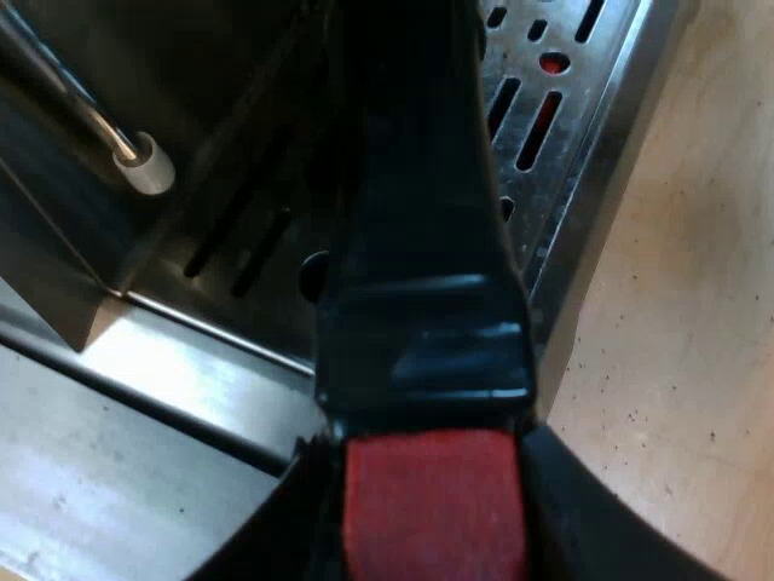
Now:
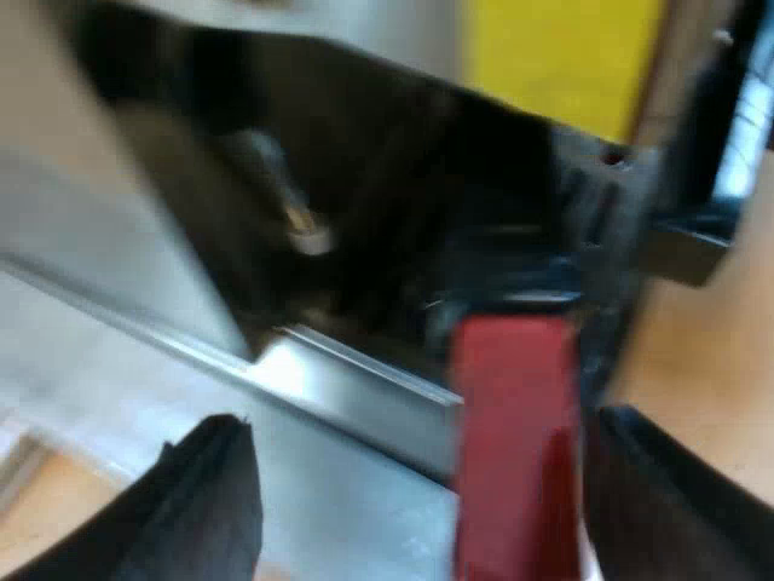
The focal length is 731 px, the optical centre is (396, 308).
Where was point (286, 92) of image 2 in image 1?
out of view
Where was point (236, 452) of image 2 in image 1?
on the gripper
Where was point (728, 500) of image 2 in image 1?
on the gripper
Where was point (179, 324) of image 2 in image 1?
out of view
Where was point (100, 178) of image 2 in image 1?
out of view
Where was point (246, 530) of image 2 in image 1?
on the gripper
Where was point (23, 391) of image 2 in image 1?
out of view
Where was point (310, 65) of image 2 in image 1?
out of view
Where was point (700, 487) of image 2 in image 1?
on the gripper
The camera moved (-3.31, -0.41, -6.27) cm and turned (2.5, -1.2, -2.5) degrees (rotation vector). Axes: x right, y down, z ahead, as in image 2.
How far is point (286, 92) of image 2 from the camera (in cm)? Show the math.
Same point in image 1: out of view, so can't triangulate
Estimated depth ≈ 22.6 cm
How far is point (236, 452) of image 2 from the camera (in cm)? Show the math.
Same point in image 1: it moves with the camera, so can't triangulate
Estimated depth ≈ 11.3 cm
